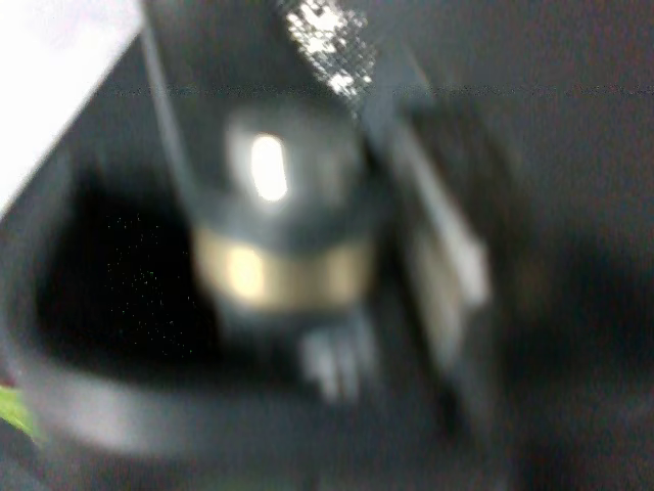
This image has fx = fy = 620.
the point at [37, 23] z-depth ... 49.8 centimetres
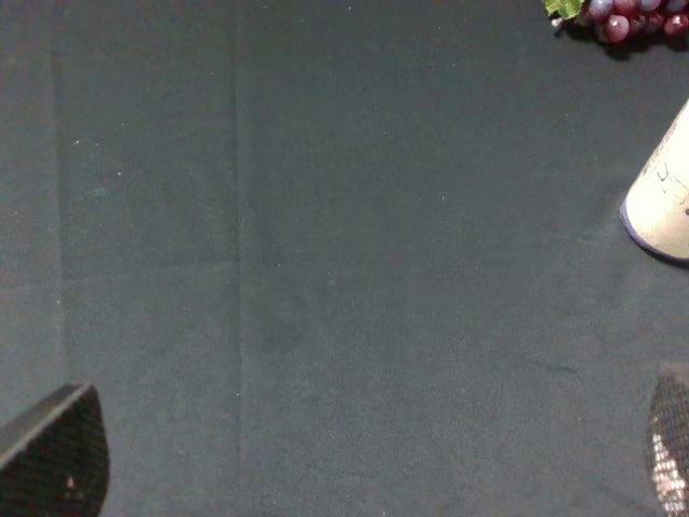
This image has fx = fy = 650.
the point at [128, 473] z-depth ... 32.6 centimetres
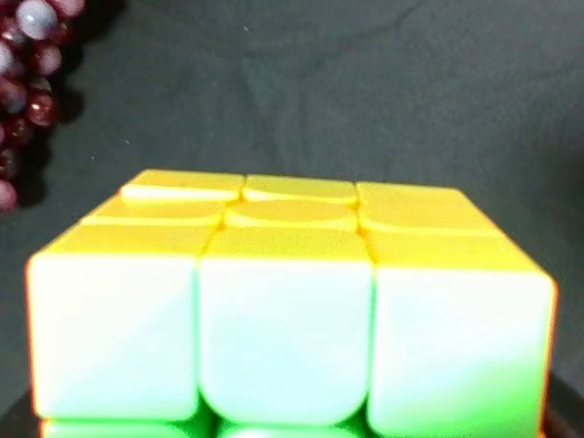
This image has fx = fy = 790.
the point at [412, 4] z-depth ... 40.1 centimetres
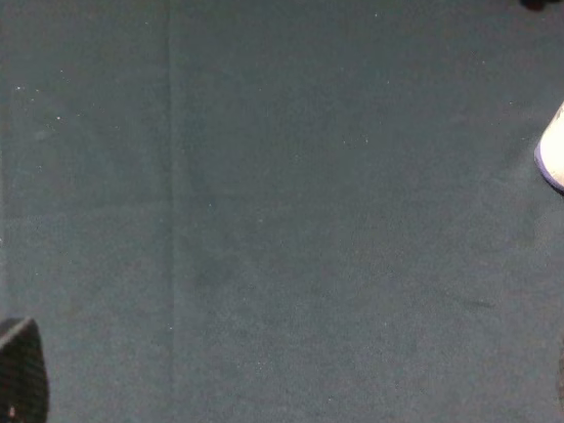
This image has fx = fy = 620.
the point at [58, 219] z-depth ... 37.7 centimetres
